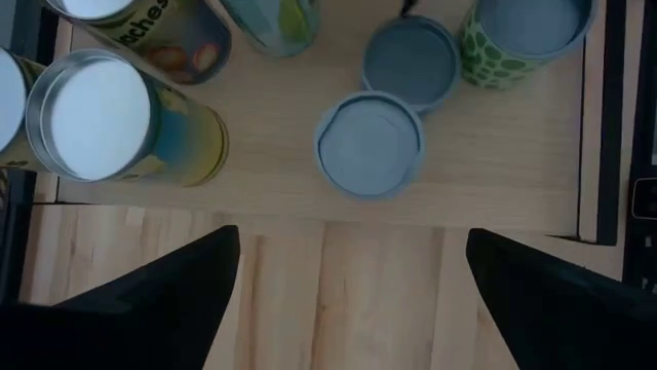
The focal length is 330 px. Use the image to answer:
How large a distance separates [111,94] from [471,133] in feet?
0.75

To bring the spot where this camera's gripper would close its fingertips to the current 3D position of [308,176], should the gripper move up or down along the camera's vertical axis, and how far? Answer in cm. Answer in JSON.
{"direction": "up", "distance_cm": 2.8}

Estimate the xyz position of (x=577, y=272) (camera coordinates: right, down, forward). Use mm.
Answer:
(56, 19, 74)

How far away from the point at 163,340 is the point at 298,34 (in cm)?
22.4

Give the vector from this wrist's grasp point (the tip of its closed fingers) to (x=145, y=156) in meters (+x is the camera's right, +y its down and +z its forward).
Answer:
(-0.105, -0.035, 0.060)

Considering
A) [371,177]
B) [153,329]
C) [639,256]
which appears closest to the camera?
[153,329]

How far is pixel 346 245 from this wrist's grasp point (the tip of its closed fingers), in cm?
28.8

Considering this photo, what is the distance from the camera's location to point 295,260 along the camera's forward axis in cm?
39.7

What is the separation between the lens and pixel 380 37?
22.7 centimetres

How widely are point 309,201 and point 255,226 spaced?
17.3 centimetres

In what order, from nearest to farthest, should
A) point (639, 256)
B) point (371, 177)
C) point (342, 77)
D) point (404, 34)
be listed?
1. point (371, 177)
2. point (404, 34)
3. point (342, 77)
4. point (639, 256)

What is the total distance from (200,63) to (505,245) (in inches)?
9.11

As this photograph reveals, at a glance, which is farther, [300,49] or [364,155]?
[300,49]

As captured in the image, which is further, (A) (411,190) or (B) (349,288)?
(B) (349,288)

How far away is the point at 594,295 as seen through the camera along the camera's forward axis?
0.212ft

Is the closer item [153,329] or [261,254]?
[153,329]

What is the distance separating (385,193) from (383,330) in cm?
24.9

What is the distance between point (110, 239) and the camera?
42.0 centimetres

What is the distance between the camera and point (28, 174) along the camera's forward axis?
424 millimetres

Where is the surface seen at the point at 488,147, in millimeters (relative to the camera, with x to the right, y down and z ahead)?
(115, -30, 243)

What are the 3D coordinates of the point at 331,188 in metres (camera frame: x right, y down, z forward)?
(0.000, 0.000, 0.252)

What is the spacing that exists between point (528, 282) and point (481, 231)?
2.4 cm

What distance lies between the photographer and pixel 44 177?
1.413 ft

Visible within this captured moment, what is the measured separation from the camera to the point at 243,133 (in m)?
0.26

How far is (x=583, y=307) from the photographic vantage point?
0.07m

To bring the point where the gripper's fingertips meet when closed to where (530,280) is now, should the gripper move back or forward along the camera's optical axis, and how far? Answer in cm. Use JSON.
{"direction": "back", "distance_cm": 2.9}

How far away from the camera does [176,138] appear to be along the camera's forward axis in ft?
0.61
